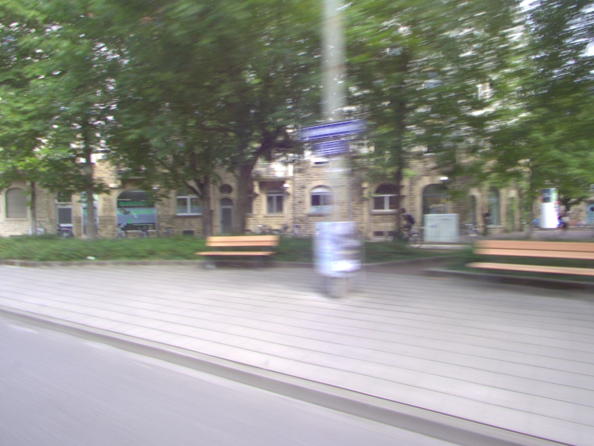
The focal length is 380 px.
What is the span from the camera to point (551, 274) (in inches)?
222

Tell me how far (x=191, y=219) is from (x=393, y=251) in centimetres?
2243

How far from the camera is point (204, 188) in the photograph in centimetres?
2636

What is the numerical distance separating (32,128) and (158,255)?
18.2ft

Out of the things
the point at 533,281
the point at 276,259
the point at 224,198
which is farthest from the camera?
the point at 224,198

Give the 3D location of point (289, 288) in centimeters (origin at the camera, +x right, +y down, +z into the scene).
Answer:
(-14, 122, 740)

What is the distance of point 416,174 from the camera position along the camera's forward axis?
25938mm

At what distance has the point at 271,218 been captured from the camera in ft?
97.3

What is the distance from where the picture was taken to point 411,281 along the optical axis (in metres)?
7.55

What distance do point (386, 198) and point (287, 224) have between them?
735 centimetres

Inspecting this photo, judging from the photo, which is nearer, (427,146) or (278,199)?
(427,146)

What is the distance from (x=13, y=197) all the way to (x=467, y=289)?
31.0 metres

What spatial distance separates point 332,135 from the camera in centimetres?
632

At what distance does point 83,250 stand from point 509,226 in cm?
2764

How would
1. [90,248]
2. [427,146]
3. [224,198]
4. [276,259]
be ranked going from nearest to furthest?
[427,146], [276,259], [90,248], [224,198]

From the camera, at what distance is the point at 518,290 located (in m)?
6.42

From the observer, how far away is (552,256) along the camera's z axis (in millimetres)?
6045

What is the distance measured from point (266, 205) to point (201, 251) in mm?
18355

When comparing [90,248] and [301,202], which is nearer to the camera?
[90,248]

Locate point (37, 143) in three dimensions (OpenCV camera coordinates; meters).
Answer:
(-10.18, -3.03, 15.83)

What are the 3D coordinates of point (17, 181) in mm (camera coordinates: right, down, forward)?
(-19340, -2786, 27948)

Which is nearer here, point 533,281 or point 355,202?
point 533,281

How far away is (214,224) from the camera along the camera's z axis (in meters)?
29.9
